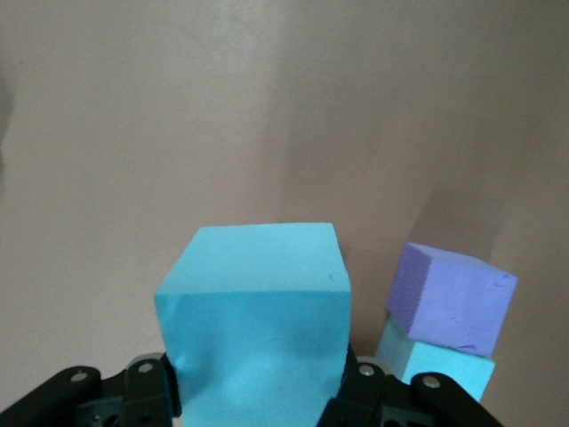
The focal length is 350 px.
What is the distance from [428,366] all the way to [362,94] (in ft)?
0.67

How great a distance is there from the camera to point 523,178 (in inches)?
11.01

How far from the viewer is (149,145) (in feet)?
0.86

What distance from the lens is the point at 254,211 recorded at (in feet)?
0.90

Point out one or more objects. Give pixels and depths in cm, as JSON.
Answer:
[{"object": "cube", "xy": [252, 310], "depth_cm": 10.7}]

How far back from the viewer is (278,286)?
0.351 feet

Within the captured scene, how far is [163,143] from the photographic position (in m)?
0.26

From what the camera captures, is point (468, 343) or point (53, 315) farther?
point (53, 315)

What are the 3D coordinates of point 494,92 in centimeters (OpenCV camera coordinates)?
(16.3, -9.8, 26.7)

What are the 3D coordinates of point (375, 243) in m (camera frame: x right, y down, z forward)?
(0.072, 0.021, 0.283)

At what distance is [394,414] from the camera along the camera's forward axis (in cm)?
10.3

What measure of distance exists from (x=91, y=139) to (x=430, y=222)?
0.900 ft

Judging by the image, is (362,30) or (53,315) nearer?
(362,30)

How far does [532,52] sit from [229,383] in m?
0.32

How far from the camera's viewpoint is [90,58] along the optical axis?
0.815ft

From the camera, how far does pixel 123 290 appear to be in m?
0.28

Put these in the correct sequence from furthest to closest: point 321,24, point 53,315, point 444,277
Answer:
point 53,315 > point 321,24 > point 444,277

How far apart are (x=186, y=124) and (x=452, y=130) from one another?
208mm
